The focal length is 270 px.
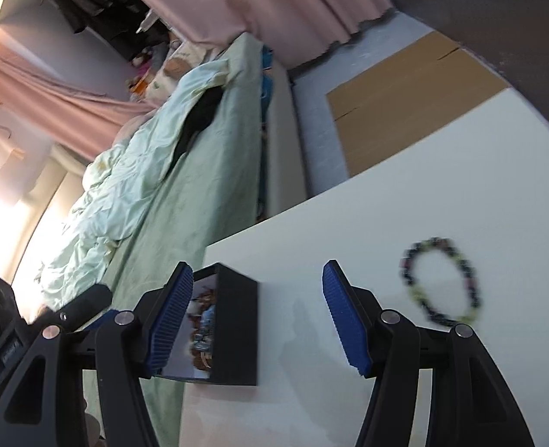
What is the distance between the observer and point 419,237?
0.195 metres

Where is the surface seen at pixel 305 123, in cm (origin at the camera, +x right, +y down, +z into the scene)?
(15.7, -48.2, 122.4)

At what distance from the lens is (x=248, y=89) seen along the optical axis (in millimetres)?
831

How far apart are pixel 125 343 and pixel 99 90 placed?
2380 mm

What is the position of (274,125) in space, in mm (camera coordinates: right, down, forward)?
(3, -331, 866)

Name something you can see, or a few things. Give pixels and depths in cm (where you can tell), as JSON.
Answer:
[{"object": "bracelet", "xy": [443, 283]}, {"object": "box", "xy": [236, 324], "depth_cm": 23.7}]

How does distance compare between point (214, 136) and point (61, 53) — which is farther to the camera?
point (61, 53)

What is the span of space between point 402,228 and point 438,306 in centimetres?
7.5

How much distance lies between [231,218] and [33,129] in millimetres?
2701

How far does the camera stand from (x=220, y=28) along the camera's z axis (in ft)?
3.827

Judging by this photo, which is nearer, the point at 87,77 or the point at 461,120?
the point at 461,120

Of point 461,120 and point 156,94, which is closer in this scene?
point 461,120

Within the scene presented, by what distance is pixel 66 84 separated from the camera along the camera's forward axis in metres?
1.388

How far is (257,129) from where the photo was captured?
74.1 cm

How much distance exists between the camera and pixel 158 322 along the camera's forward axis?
7.9cm

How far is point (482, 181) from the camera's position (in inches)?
6.62

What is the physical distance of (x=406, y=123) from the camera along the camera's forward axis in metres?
0.808
